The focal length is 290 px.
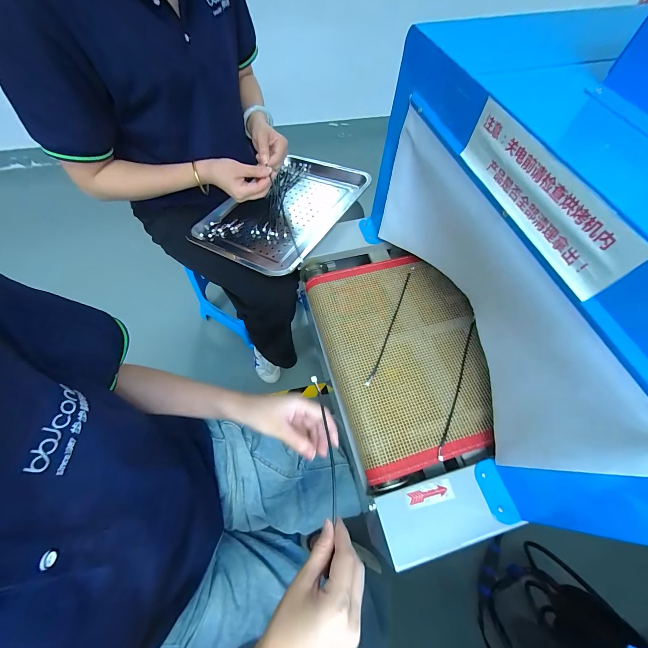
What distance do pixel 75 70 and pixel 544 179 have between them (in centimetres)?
67.9

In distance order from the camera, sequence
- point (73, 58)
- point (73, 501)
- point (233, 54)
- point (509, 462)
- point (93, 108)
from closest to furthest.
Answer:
point (73, 501)
point (509, 462)
point (73, 58)
point (93, 108)
point (233, 54)

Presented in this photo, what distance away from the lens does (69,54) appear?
0.439m

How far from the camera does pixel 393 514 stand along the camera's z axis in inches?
15.73

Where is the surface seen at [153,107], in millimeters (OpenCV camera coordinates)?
(-311, -395, 522)

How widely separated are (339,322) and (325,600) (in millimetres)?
401

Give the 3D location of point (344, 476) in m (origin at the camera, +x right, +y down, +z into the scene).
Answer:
(0.041, 0.295, 0.554)

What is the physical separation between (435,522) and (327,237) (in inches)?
21.54

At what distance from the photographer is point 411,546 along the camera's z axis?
0.381 meters

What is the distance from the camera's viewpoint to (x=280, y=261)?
0.598m

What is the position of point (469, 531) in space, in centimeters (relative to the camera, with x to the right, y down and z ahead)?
(19.6, 28.0, 38.7)

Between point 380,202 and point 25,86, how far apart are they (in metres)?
0.627

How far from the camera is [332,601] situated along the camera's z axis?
22.1 cm

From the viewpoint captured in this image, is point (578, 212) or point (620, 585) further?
point (620, 585)

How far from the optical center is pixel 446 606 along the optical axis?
79.9 centimetres

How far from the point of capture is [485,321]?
1.614 feet

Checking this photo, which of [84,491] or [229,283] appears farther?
[229,283]

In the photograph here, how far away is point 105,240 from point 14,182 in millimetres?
528

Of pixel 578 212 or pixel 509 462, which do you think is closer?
pixel 578 212

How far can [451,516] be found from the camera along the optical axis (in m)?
0.396

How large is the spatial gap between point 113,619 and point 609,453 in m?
0.449

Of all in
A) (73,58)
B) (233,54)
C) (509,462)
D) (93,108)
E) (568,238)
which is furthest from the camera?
(233,54)

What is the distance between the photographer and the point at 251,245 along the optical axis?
64.2 cm
